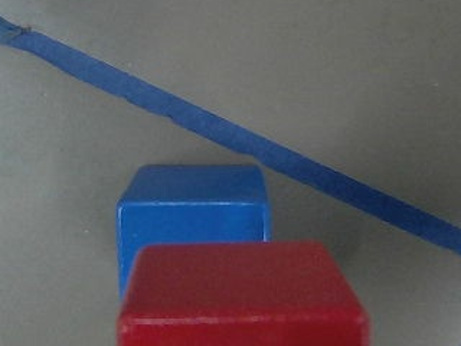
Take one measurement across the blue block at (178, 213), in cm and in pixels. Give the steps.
True size ≈ 5.7 cm
Opposite edges: (115, 238), (264, 180)
Size in pixels = √((264 - 115)² + (238 - 180)²) = 160 px
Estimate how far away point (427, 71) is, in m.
0.247
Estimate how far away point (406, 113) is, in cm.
25.0
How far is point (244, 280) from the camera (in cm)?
14.9
